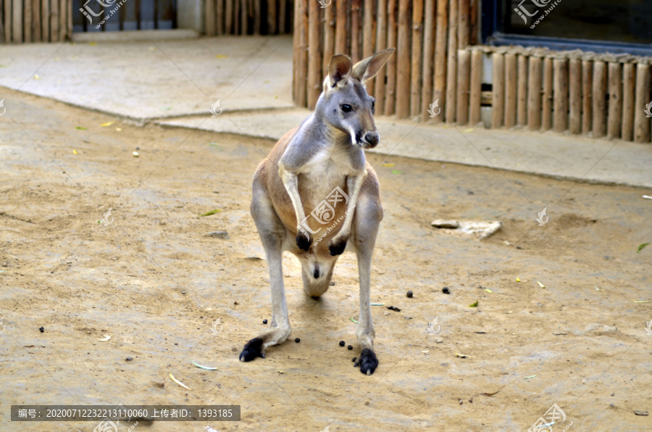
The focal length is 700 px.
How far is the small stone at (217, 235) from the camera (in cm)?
546.1
